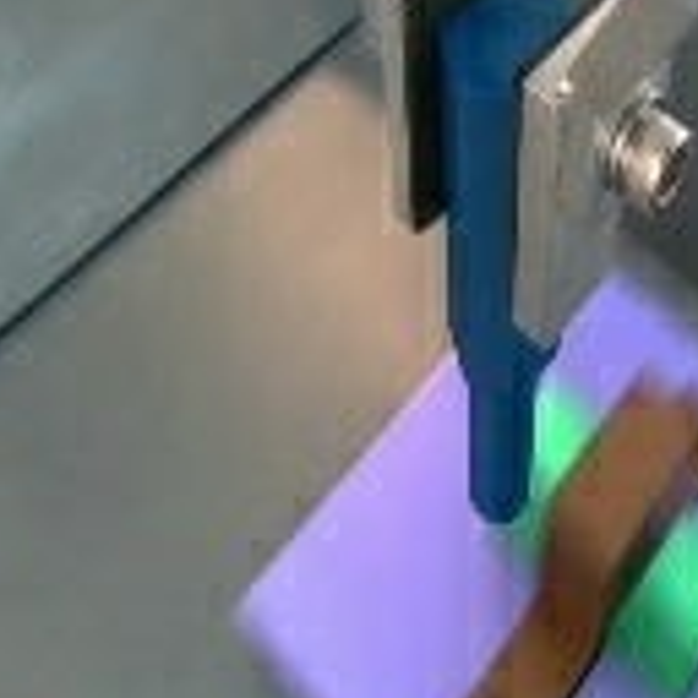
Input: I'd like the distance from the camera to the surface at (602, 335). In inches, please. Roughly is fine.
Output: 17
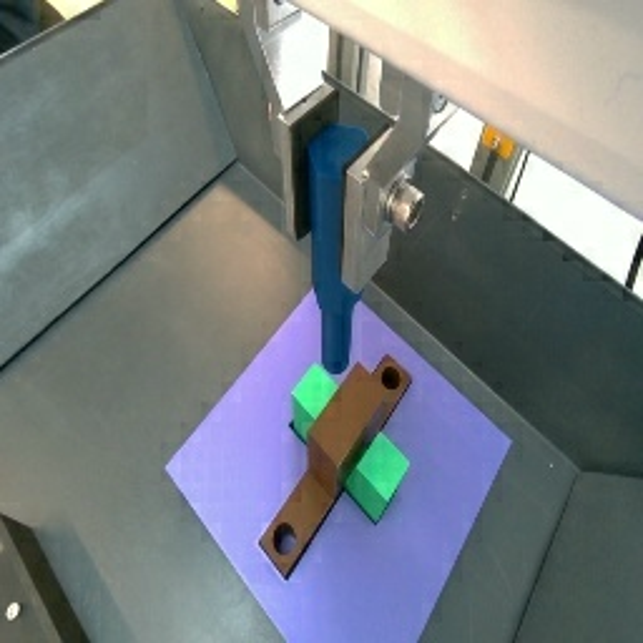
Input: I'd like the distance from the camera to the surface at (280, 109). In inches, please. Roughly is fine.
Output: 5
